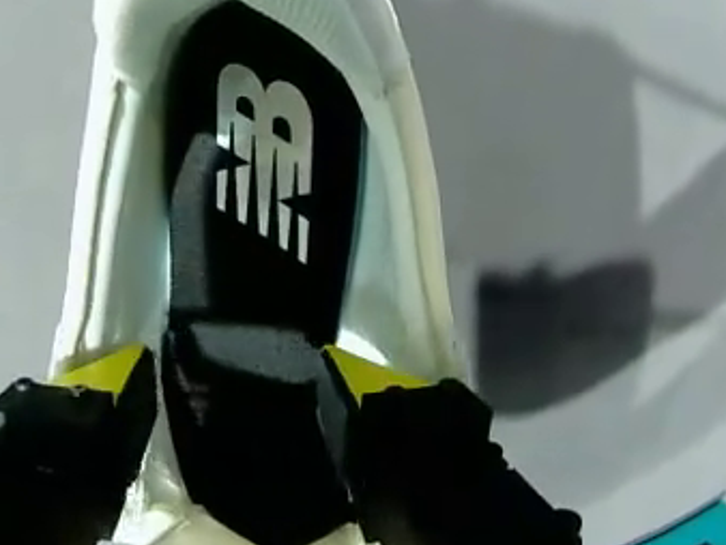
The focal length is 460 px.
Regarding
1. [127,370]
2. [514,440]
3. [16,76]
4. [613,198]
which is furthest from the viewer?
[514,440]

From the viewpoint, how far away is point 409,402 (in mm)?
89

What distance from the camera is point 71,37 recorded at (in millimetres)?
138

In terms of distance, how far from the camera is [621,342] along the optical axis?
0.23 m

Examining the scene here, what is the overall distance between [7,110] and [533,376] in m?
0.28

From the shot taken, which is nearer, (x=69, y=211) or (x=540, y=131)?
(x=69, y=211)

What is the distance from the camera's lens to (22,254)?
6.32 inches

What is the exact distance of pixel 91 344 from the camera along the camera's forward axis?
3.58 inches

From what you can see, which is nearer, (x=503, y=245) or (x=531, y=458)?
(x=503, y=245)

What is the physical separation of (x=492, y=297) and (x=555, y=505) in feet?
0.59

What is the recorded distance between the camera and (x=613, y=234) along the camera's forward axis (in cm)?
20.7

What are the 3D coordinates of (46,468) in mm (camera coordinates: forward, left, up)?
(59, 50, -37)

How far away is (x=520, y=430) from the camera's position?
0.23m

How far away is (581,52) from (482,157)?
0.07 metres

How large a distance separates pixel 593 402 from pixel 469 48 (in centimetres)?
20.5

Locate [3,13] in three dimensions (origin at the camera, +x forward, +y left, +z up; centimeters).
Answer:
(12.6, 15.2, 10.8)

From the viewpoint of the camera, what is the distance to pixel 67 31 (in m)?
0.14

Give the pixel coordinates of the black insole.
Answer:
[230,316]
